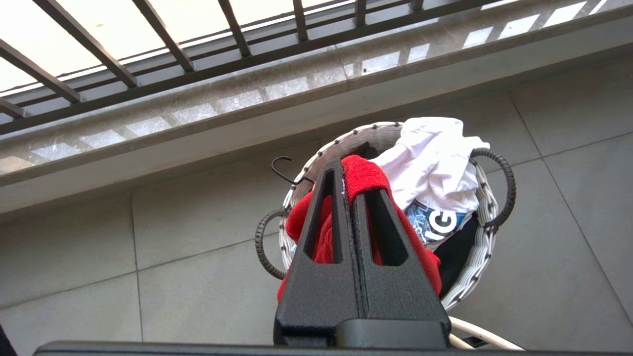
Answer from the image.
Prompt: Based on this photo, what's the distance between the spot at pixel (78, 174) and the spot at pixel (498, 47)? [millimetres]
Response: 1087 millimetres

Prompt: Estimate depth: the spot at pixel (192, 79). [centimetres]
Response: 70.5 centimetres

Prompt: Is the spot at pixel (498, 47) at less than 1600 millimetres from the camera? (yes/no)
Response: yes

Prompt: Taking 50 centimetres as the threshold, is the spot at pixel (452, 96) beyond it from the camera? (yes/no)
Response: yes

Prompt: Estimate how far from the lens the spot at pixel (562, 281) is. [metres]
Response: 0.814 metres

